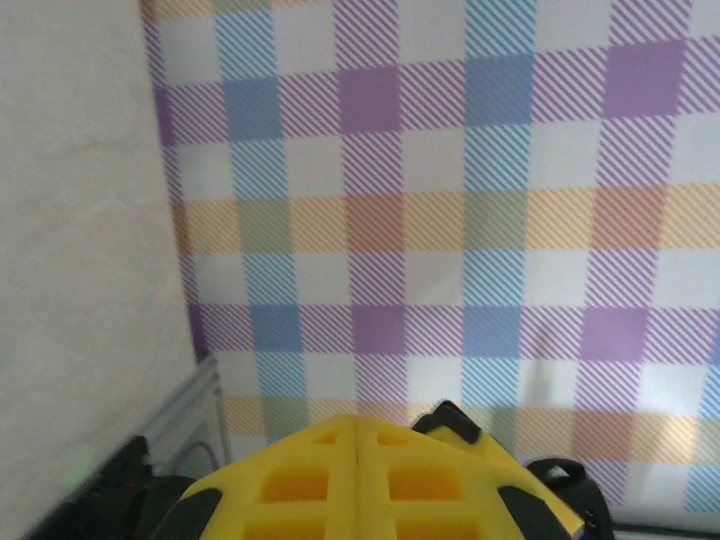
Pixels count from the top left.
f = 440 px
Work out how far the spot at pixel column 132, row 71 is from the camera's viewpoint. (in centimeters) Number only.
56.7
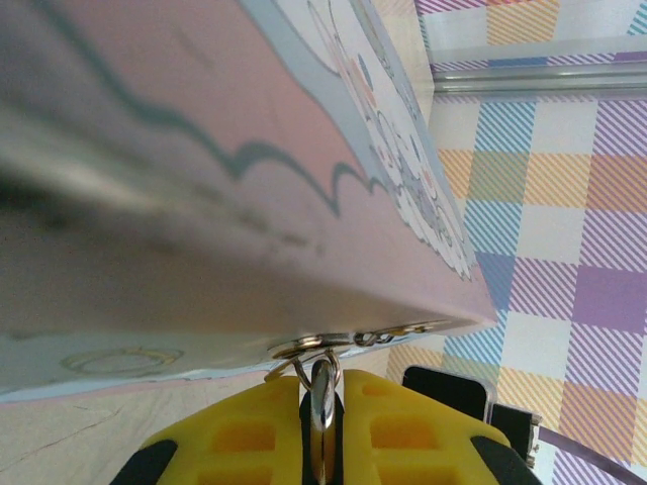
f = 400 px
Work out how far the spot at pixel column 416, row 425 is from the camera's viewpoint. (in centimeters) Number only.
6.9
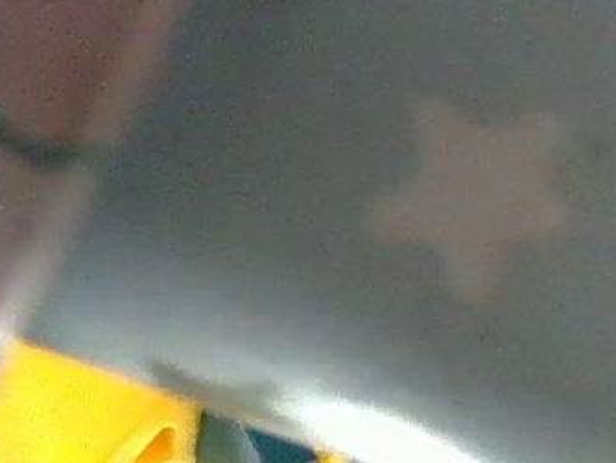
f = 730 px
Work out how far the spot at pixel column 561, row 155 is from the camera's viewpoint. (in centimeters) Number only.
3.7
